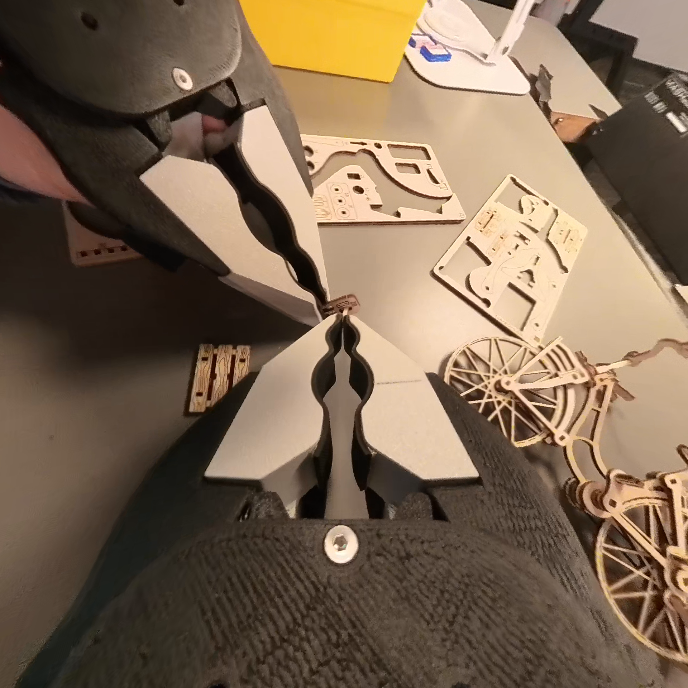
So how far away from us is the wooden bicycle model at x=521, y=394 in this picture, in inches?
6.4in
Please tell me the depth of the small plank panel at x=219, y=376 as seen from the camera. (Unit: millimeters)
145mm
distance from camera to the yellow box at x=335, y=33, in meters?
0.247m
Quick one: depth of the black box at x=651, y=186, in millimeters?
343mm
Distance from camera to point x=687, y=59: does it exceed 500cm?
Nope
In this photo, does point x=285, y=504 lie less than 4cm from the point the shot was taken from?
Nope
